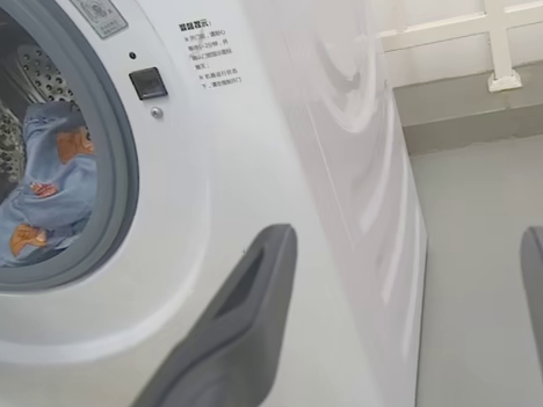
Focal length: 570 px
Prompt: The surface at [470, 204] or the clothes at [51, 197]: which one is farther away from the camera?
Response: The surface at [470, 204]

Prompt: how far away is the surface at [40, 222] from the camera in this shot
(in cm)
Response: Around 58.5 centimeters

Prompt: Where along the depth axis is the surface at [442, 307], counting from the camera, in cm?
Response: Around 79.7 centimeters

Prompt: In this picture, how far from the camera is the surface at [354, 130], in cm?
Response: Around 57.6 centimeters

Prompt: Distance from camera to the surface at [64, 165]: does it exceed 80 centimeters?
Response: No

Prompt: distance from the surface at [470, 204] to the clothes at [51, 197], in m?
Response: Around 0.703 meters

